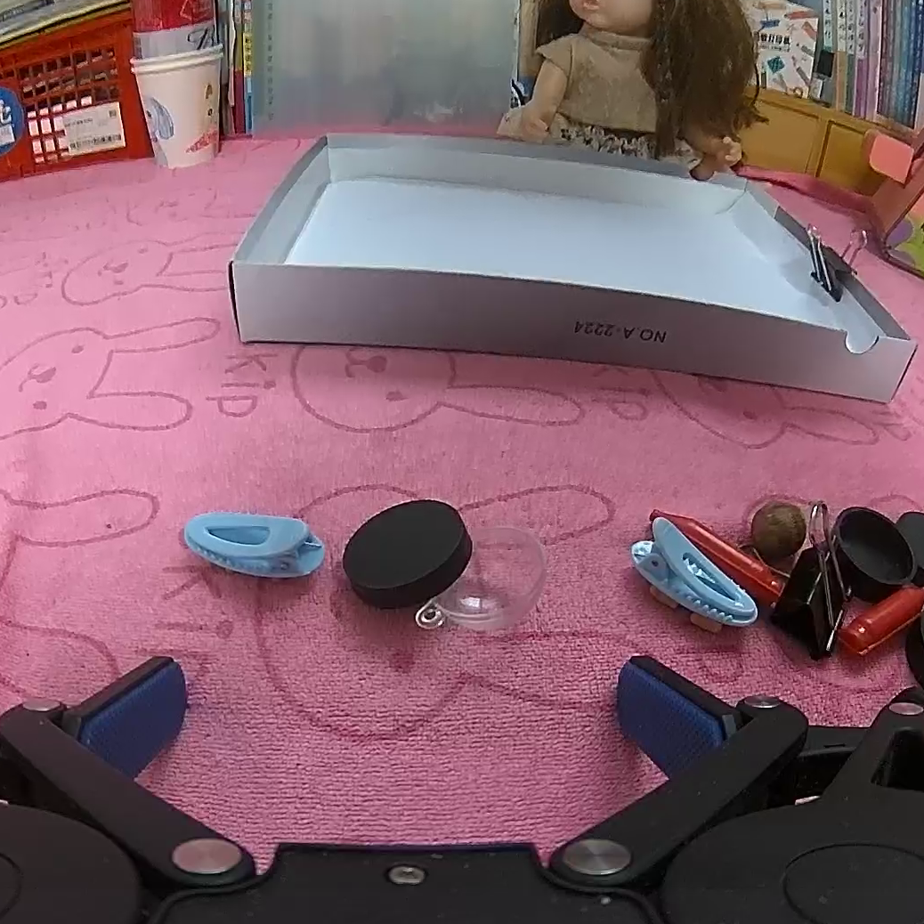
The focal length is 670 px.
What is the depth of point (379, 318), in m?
0.248
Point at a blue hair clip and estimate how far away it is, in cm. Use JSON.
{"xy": [250, 547], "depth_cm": 17.2}
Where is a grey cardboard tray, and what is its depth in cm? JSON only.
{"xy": [498, 312], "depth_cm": 24.2}
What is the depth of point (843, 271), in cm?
28.3
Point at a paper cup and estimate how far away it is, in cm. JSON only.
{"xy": [177, 107], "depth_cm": 43.6}
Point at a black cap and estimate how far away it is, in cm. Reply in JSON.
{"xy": [406, 552], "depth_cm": 16.9}
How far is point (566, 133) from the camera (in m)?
0.448
